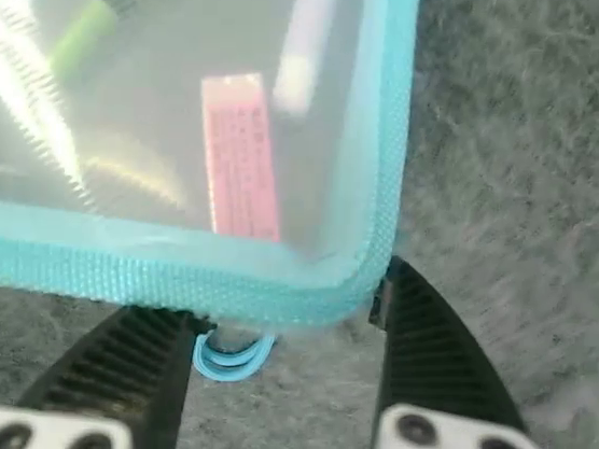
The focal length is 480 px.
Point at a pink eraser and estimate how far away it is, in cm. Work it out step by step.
Position in the image: (241, 153)
Opposite edges: (206, 162), (270, 155)
Apparent size = √((270 − 206)² + (162 − 155)²) = 64 px
Real size ≈ 2.3 cm
Distance from the camera = focal length × real size ÷ apparent size = 480 × 2.3 ÷ 64 = 17.2 cm
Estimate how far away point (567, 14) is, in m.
0.19
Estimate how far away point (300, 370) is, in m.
0.24
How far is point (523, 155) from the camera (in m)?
0.21
